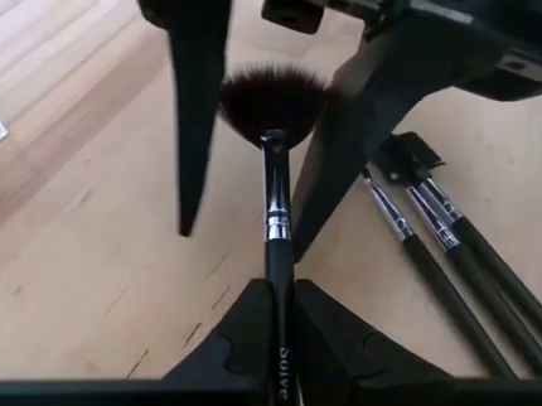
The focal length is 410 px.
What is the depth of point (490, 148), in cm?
17.2
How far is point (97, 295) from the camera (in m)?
0.153
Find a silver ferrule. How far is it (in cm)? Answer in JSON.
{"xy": [445, 237], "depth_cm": 14.9}
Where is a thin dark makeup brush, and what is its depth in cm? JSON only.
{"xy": [521, 295], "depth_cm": 13.5}
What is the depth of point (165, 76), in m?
0.219
